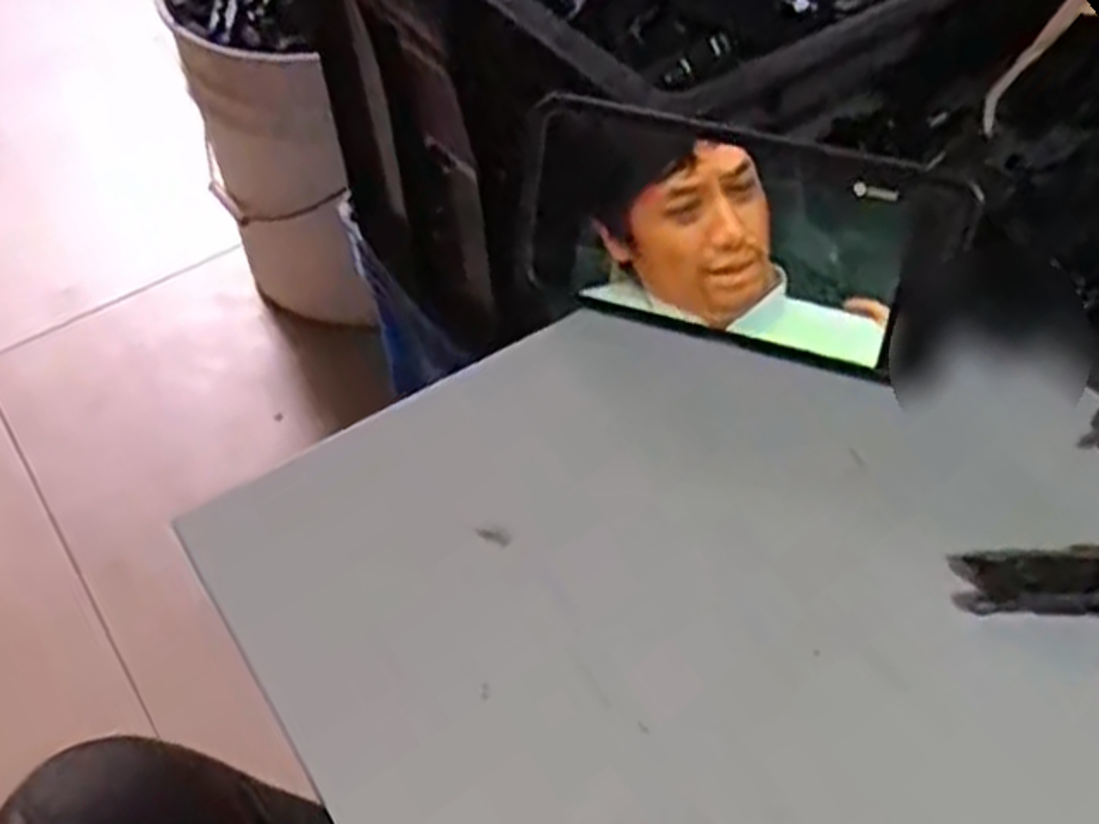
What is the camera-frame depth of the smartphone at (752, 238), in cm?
42.5
